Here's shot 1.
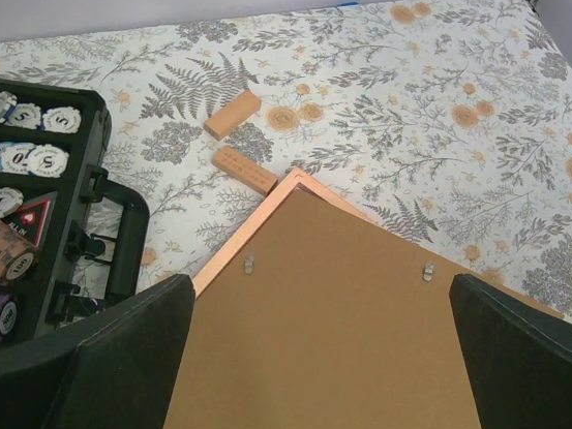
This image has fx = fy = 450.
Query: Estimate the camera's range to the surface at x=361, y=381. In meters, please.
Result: 0.435 meters
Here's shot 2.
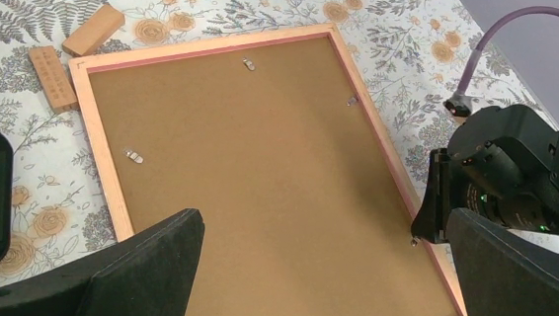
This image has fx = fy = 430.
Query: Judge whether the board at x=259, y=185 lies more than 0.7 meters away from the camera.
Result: nope
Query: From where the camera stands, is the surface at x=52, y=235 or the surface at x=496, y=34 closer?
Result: the surface at x=52, y=235
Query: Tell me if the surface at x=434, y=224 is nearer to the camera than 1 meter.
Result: yep
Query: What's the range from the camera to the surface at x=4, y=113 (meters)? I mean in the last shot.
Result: 0.470 meters
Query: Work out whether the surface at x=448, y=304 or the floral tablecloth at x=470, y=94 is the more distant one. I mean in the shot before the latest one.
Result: the floral tablecloth at x=470, y=94
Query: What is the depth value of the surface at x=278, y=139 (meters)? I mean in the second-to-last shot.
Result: 0.561 meters
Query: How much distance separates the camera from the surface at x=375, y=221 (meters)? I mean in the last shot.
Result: 0.502 meters
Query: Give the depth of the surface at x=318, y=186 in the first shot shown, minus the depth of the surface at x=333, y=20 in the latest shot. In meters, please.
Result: -0.102 meters
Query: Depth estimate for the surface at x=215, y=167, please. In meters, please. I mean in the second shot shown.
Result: 0.486 meters
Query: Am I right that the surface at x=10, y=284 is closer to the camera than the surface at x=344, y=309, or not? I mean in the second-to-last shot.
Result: yep
